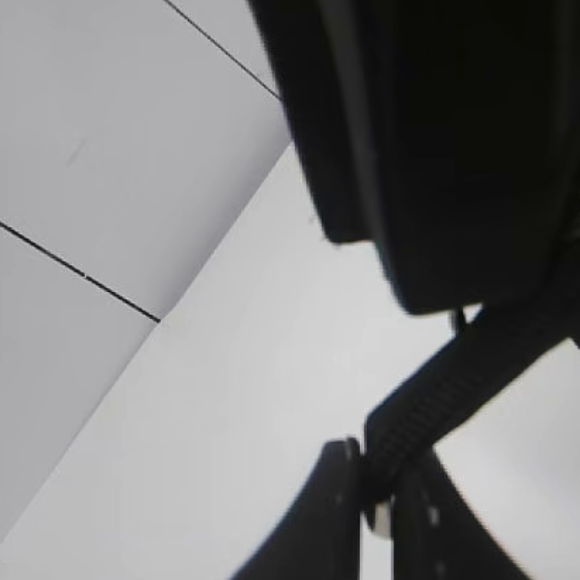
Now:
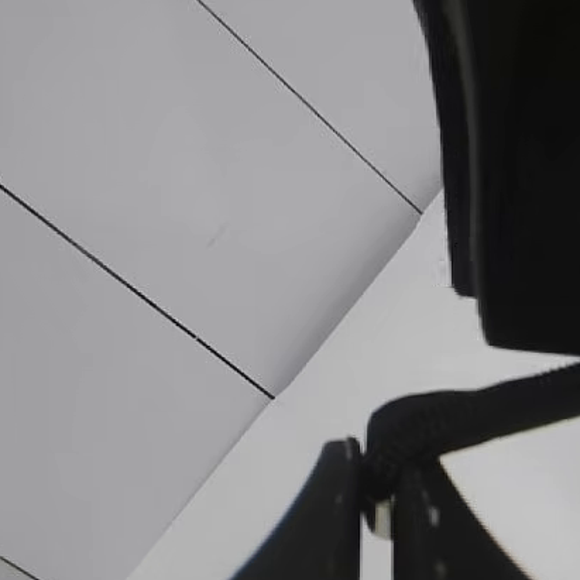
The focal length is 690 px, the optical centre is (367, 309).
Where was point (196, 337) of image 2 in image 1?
[66, 263]
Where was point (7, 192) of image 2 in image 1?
out of view
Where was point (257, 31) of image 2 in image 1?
out of view
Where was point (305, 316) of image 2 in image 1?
[186, 234]
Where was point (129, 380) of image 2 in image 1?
out of view
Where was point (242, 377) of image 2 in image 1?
[122, 302]
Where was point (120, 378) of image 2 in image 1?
out of view
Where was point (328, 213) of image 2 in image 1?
[199, 120]
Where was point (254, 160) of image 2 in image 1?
[109, 62]
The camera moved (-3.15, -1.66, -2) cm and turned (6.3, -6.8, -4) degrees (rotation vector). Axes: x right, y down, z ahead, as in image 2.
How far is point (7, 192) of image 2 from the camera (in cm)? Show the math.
Same point in image 1: out of view, so can't triangulate
Depth ~ 68.7 cm
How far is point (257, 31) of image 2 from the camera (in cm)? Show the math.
Same point in image 1: out of view, so can't triangulate
Depth ~ 72.8 cm
